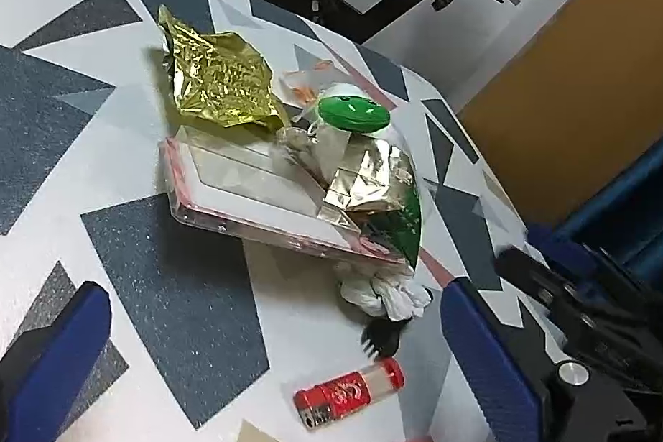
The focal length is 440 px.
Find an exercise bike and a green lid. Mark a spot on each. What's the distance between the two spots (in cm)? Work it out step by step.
Exercise bike: at (403, 1), depth ≈ 100.1 cm
Green lid: at (351, 110), depth ≈ 28.2 cm
Difference in the image plane ≈ 44.5 cm
Depth difference = 100.1 - 28.2 = 71.9 cm
Straight-line distance = √(difference in the image plane² + depth difference²) = √(44.5² + 71.9²) = 84.6 cm
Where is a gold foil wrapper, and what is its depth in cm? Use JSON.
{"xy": [222, 77], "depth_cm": 33.2}
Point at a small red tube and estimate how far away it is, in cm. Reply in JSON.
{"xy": [348, 395], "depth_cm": 22.7}
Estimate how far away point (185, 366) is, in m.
0.20
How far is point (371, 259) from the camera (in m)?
0.26
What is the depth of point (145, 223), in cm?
24.6
